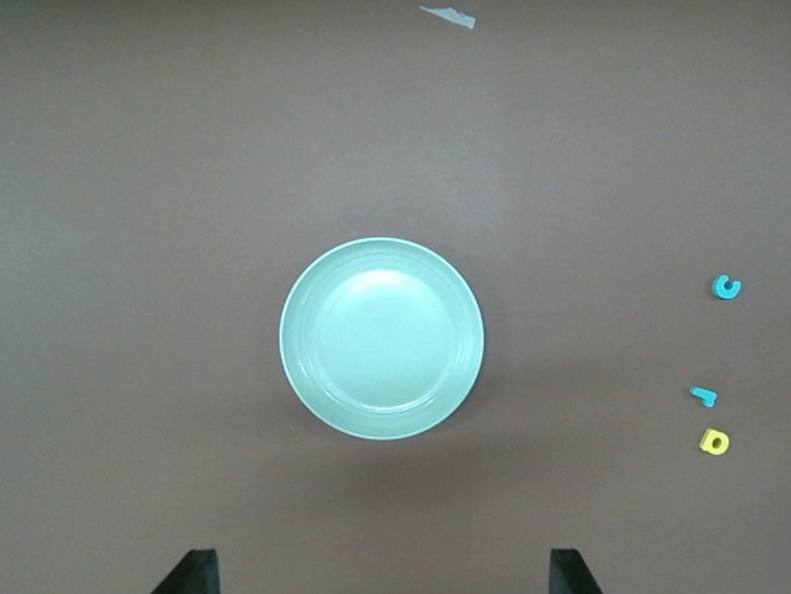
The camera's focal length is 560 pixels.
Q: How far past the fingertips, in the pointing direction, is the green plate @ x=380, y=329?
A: Roughly 40.3 cm.
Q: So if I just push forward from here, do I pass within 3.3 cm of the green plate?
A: no
